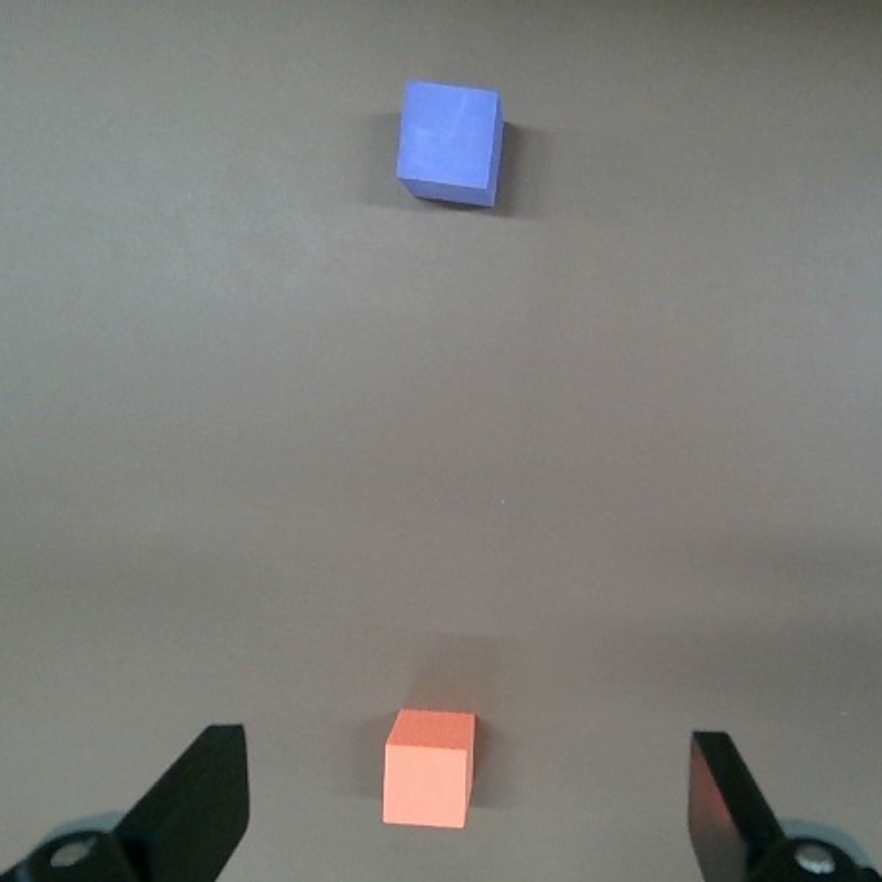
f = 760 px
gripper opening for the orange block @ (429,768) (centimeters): 6.6
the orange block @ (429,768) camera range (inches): 21.6
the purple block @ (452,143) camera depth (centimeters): 47.8
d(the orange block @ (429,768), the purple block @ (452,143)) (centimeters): 43.3
